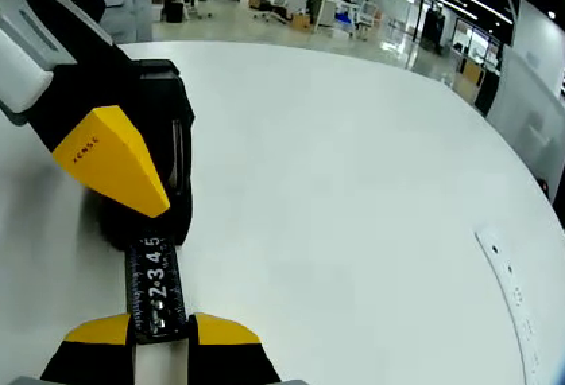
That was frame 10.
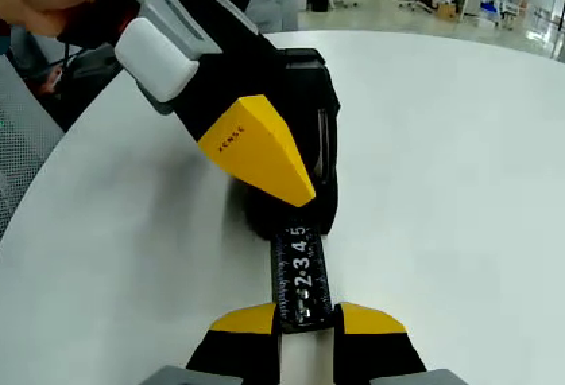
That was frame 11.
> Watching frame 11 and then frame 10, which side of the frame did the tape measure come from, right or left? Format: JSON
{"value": "right"}
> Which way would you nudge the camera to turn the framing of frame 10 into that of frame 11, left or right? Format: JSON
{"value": "left"}
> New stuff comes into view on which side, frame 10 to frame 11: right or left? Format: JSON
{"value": "left"}
